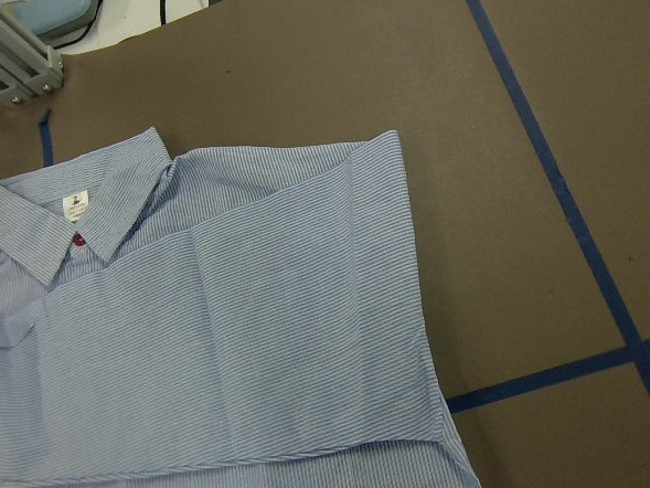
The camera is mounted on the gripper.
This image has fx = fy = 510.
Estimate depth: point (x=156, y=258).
roughly 414 mm
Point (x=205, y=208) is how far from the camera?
roughly 424 mm
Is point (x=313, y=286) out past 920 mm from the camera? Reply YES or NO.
NO
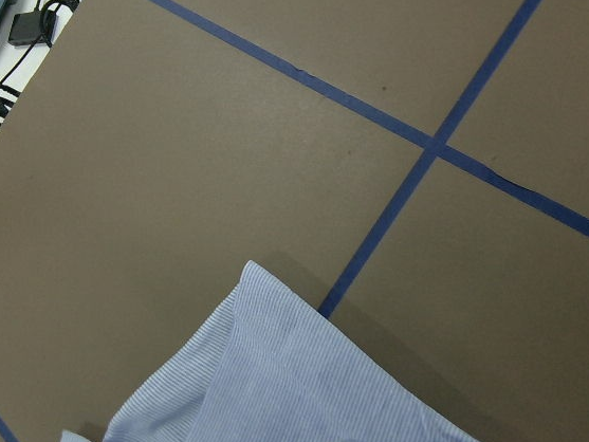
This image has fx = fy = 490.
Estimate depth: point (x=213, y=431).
roughly 354 mm
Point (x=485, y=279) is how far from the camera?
roughly 317 mm
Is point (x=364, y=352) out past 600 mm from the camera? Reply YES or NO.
NO
